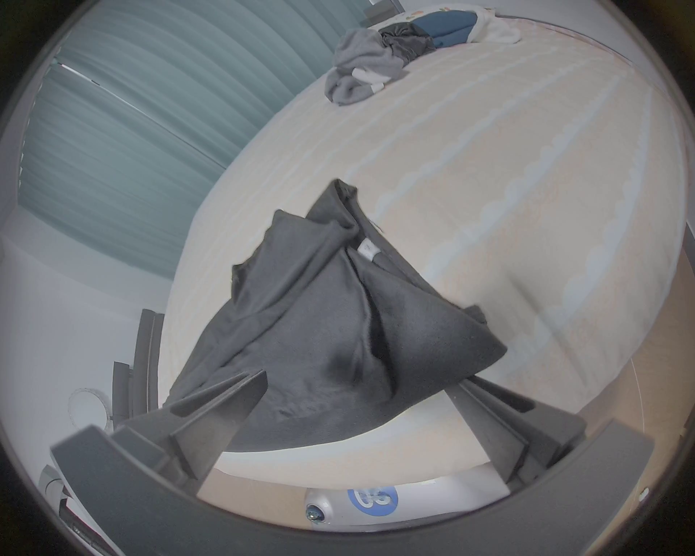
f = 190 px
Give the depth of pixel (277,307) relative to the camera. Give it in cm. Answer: 18.3 cm.
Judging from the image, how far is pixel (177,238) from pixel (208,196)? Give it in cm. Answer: 97.9 cm.
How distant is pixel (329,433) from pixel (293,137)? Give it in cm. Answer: 56.7 cm.
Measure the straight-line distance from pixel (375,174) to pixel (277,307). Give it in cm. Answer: 17.5 cm.
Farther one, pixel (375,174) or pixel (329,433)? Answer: Pixel (375,174).
